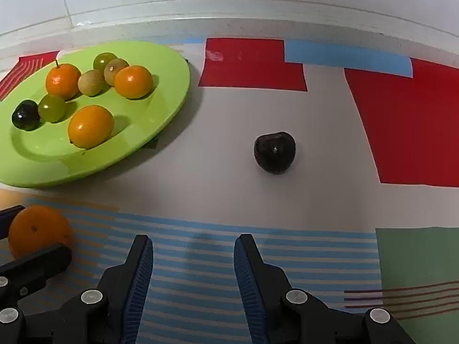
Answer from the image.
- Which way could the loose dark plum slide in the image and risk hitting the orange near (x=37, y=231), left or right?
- Left
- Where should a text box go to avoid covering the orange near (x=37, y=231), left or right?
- Right
